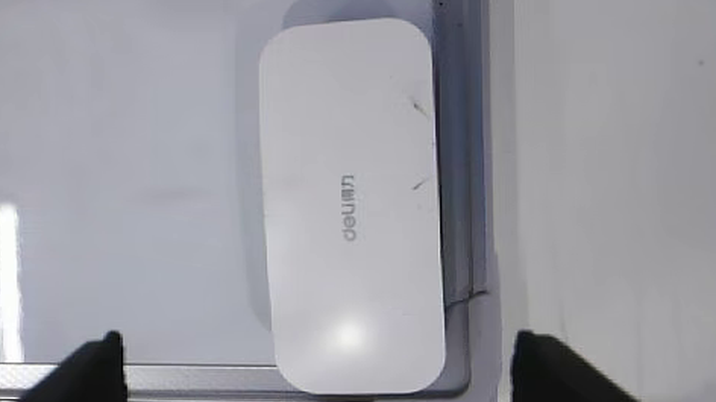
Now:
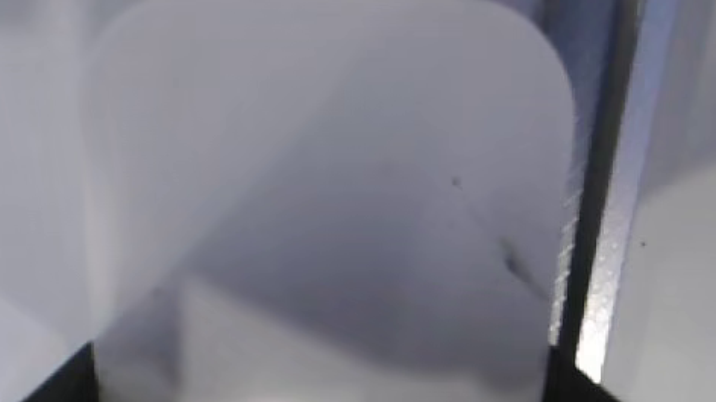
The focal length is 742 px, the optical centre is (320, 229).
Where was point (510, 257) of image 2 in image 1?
[414, 103]
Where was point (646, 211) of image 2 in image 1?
[501, 132]
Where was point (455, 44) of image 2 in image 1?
[389, 31]
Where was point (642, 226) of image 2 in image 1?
[501, 139]
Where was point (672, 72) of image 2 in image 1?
[498, 66]
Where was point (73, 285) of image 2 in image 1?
[244, 176]
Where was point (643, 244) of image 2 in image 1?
[503, 148]
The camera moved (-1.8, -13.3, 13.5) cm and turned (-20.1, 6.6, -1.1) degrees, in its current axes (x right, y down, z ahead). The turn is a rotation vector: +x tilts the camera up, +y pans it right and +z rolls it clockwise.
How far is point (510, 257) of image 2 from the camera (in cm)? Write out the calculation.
Match in image 1: (414, 103)
Lens distortion: small
With the camera's turn undone = (414, 103) rotated by (20.1, -6.6, 1.1) degrees = (339, -191)
Disparity in y = -191 - 257 = -448 px
Pixels from centre = -191 - 229 = -420 px
Depth = (focal length * move down - pixels from centre * move ahead) / disparity = (742 * (-13.3) - (-420) * 13.5) / (-448) = (-9868.6 - (-5670)) / (-448) = -4198.6 / (-448) = 9.4 cm
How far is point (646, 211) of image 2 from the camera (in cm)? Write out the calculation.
Match in image 1: (501, 132)
Lens distortion: small
With the camera's turn undone = (501, 132) rotated by (20.1, -6.6, 1.1) degrees = (432, -149)
Disparity in y = -149 - 211 = -360 px
Pixels from centre = -149 - 229 = -378 px
Depth = (focal length * move down - pixels from centre * move ahead) / disparity = (742 * (-13.3) - (-378) * 13.5) / (-360) = (-9868.6 - (-5103)) / (-360) = -4765.6 / (-360) = 13.2 cm
